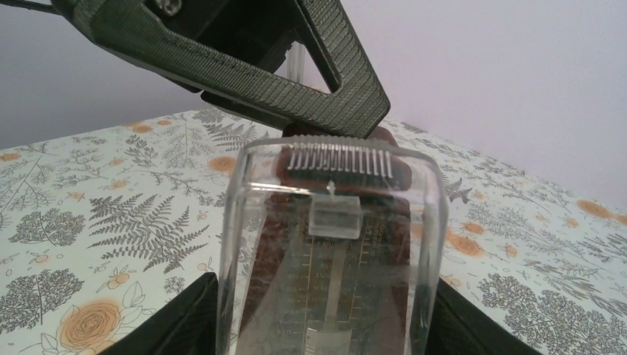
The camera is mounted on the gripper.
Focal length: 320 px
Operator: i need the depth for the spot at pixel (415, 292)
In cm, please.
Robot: 7.0 centimeters
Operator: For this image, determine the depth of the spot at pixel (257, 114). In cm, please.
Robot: 14.0 centimeters
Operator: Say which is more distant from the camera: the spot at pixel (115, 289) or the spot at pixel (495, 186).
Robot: the spot at pixel (495, 186)
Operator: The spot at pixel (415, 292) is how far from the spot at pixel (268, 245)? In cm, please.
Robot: 3.4 centimeters
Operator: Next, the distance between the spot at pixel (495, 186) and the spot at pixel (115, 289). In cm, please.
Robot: 48.9 centimeters
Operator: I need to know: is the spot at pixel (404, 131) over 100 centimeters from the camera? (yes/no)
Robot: no
